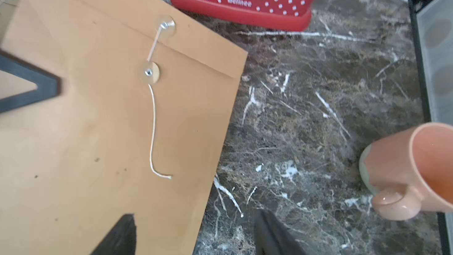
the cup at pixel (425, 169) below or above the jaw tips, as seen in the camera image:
above
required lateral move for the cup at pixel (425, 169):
right
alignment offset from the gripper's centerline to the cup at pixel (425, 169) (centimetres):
right 29.3 and down 10.1
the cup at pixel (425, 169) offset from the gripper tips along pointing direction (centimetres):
14.4
